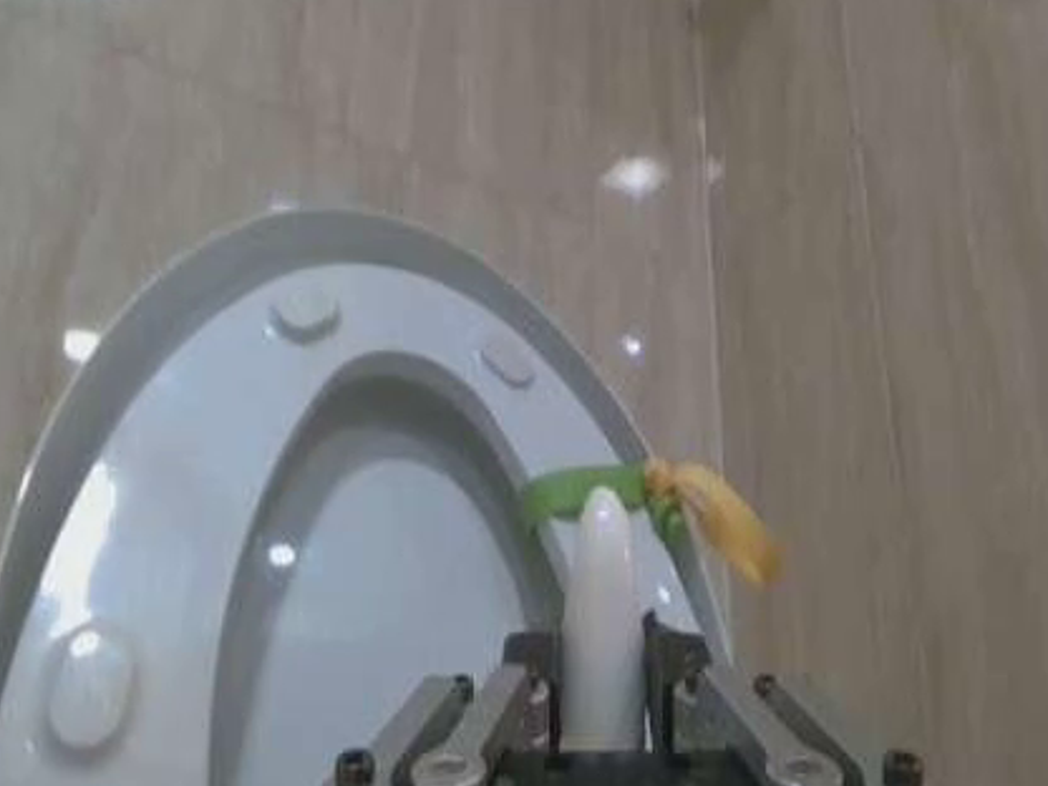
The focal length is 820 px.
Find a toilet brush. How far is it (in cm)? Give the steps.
Position in the image: (603, 618)
Opposite edges: (563, 618), (641, 621)
Size in pixels = sqrt((641 - 563)^2 + (621 - 618)^2) = 78 px
Real size ≈ 1.8 cm
Depth = focal length * real size / size in pixels = 820 * 1.8 / 78 = 18.9 cm
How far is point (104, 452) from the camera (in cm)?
40.0
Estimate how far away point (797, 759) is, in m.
0.13
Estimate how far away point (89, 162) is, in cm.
75.2
